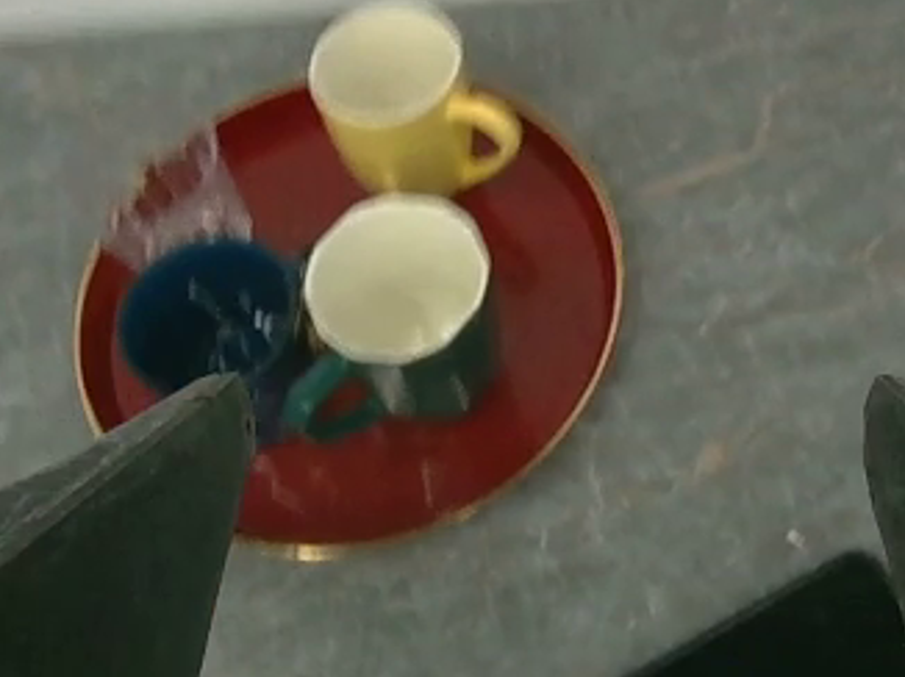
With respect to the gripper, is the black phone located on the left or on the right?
Right
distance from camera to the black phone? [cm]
49.6 cm
